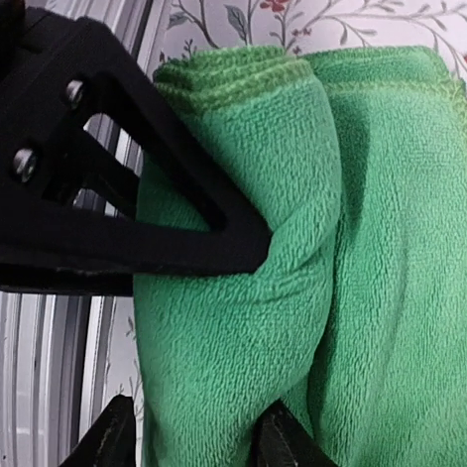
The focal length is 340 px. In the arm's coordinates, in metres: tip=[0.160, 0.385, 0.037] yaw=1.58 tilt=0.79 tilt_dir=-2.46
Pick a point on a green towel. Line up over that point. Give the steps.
Green towel: pixel (396, 391)
Where the gripper would land: (193, 408)
Gap right in the picture ≈ 0.058 m
Gap up in the picture ≈ 0.002 m
Picture right, in the arm's axes = (cos(yaw), sin(yaw)) = (cos(1.58), sin(1.58)) = (-0.009, 1.000)
Picture up, in the arm's axes = (-sin(yaw), cos(yaw)) = (-1.000, -0.009)
Move = gap right × picture right + gap up × picture up = 0.058 × (-0.009, 1.000) + 0.002 × (-1.000, -0.009) = (-0.003, 0.058) m
Target = tip + move = (0.160, 0.385) + (-0.003, 0.058) = (0.157, 0.443) m
Length of the move = √((-0.003)² + 0.058²) = 0.058 m
Lined up before the move (within 0.02 m)? 0.058 ≥ 0.02, so no
